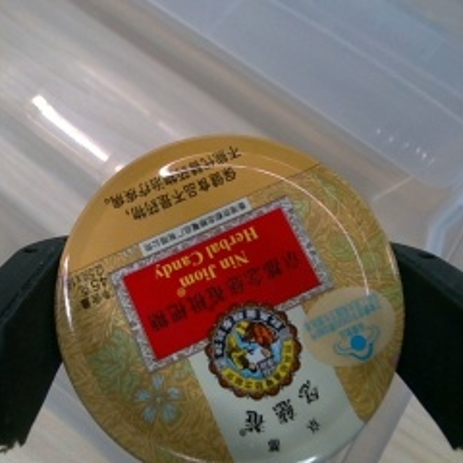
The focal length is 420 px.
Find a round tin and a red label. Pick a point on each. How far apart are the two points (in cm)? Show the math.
Round tin: pixel (232, 299), depth ≈ 7.9 cm
Red label: pixel (245, 265), depth ≈ 8.0 cm
Gap in the image plane ≈ 0.7 cm
Depth gap = 8.0 − 7.9 = 0.1 cm
Total distance = √(gap in the image plane² + depth gap²) = √(0.7² + 0.1²) = 0.7 cm
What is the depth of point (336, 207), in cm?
8.3
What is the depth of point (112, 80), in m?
0.268
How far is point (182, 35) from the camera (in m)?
0.282
